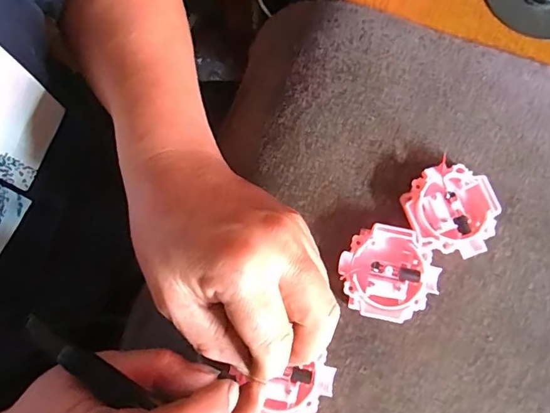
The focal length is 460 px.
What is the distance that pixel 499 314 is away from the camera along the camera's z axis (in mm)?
272

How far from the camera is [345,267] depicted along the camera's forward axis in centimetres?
26.4

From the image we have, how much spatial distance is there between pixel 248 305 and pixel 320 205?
10.0 cm

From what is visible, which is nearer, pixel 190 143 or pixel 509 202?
pixel 190 143

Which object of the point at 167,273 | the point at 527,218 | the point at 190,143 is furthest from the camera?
the point at 527,218

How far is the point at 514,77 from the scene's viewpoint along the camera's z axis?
12.00 inches

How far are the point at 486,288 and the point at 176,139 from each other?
0.200 meters

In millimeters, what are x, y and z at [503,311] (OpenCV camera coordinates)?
(135, 62, 272)

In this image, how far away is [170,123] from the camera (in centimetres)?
25.3

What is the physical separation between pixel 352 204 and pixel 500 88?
128mm

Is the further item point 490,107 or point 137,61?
point 490,107

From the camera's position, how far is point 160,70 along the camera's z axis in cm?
27.1

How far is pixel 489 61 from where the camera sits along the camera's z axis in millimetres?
307

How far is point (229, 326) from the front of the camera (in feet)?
0.767

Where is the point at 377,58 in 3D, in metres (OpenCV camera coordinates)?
(0.067, -0.097, 0.301)

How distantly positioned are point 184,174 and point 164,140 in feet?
0.083

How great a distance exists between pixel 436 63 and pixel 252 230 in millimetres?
183

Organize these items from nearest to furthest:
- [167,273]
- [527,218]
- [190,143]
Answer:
[167,273] < [190,143] < [527,218]

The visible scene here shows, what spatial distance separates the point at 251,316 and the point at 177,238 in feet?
0.162

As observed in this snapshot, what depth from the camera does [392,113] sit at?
29.5cm

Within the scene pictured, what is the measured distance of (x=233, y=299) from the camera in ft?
0.665

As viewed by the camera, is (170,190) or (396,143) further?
(396,143)

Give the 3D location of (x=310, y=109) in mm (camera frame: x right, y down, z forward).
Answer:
(22, -62, 294)
